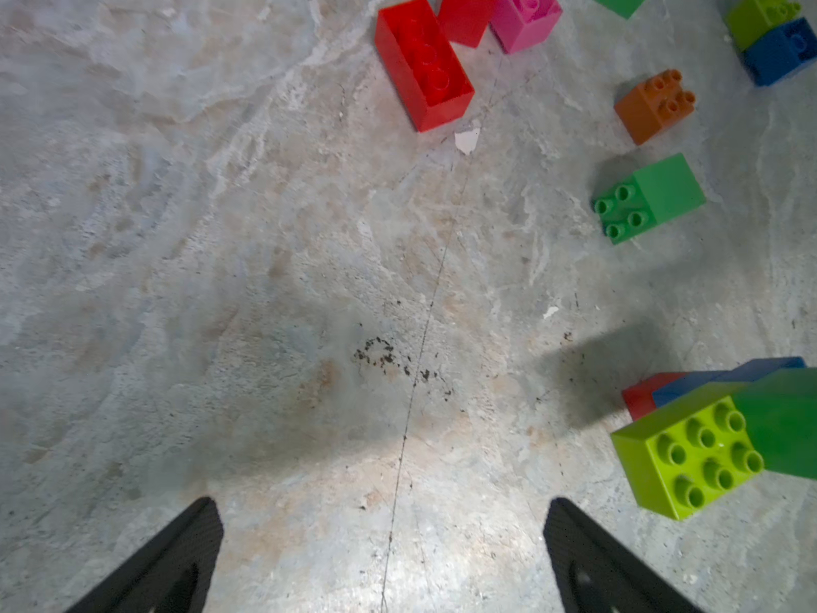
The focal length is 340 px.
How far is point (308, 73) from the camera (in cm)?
20.9
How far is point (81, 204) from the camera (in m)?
0.17
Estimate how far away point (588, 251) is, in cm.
22.0
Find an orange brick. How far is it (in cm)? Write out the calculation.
Position in the image: (654, 105)
Opposite edges: (641, 82), (669, 127)
Apparent size = √((669 - 641)² + (127 - 82)²) = 53 px
True size ≈ 3.4 cm
Distance = focal length × true size / apparent size = 340 × 3.4 / 53 = 21.8 cm
